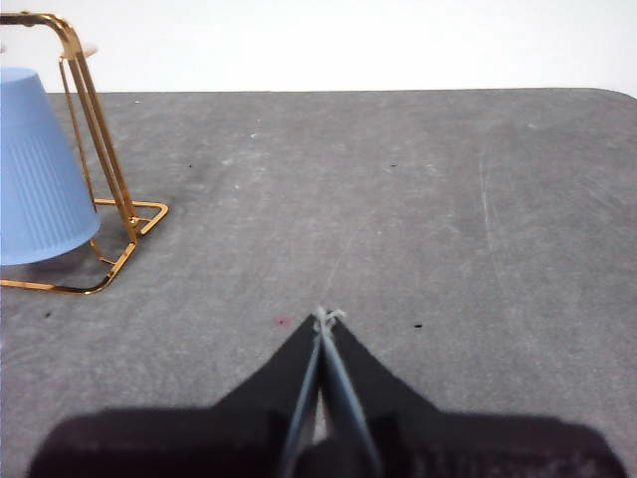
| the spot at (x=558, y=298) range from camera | 30.9 cm |
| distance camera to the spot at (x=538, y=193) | 42.8 cm |
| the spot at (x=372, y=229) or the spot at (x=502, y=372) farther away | the spot at (x=372, y=229) |
